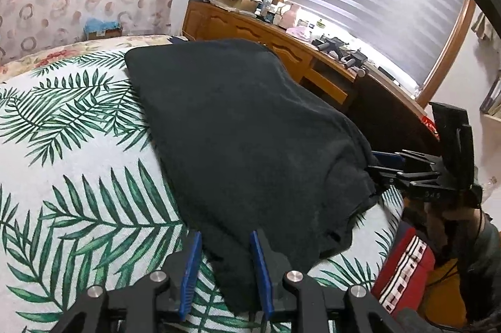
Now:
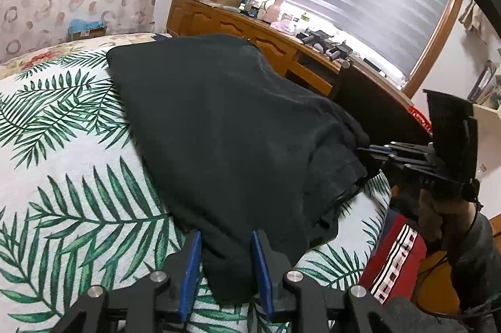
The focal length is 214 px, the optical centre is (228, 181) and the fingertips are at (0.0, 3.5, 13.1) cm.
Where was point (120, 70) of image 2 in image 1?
[138, 71]
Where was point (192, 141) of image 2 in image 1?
[213, 146]
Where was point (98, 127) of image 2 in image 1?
[116, 128]
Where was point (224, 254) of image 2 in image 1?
[236, 262]
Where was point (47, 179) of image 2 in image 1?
[63, 178]
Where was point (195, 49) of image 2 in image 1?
[216, 54]
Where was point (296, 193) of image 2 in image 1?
[312, 205]
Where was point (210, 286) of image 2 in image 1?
[223, 293]
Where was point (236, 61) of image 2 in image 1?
[256, 67]
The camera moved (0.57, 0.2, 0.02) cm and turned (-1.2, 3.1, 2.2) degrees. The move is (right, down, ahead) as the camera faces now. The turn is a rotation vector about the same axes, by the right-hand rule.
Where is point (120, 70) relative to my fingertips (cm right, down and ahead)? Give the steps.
Match in image 1: (138, 71)
Lens distortion: too large to triangulate
Depth by eye ≈ 19.8 cm
Right of the camera ≈ -12.4 cm
Down from the camera ≈ -12.8 cm
From the fingertips = (right, down, depth) − fingertips = (-12.4, -12.8, 19.8) − (0.0, 3.5, 13.1) = (-12.4, -16.3, 6.7) cm
If I closed now, would that point be between the fingertips? no
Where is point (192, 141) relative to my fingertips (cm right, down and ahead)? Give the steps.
Match in image 1: (213, 146)
Lens distortion: small
Corrected for the turn = (213, 146) rotated by (1.2, -3.1, -2.2) degrees = (200, 142)
Disparity in x = 200 − 192 = 8 px, too small to triangulate
Depth by eye ≈ 15.8 cm
Right of the camera = (x − centre x) × depth ÷ focal length = (192 − 228) × 15.8 ÷ 214 = -2.7 cm
Down from the camera = (y − centre y) × depth ÷ focal length = (141 − 181) × 15.8 ÷ 214 = -3.0 cm
From the fingertips = (right, down, depth) − fingertips = (-2.7, -3.0, 15.8) − (0.0, 3.5, 13.1) = (-2.7, -6.5, 2.7) cm
If I closed now, would that point be between the fingertips? no
